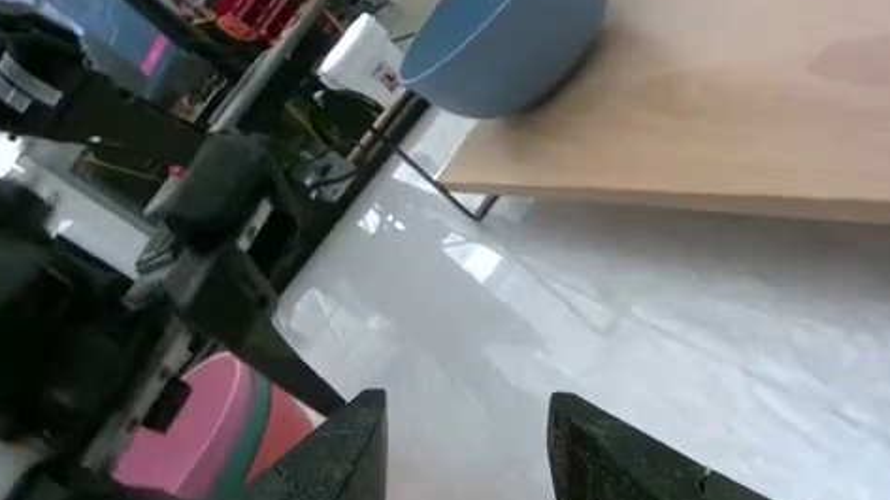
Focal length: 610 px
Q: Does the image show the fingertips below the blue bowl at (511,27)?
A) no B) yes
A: B)
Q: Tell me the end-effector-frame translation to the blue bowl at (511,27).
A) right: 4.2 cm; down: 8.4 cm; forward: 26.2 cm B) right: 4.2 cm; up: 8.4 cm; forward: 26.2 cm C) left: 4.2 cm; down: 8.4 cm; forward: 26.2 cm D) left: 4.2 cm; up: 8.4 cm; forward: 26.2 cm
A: B)
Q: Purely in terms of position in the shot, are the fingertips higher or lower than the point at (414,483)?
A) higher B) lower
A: A)
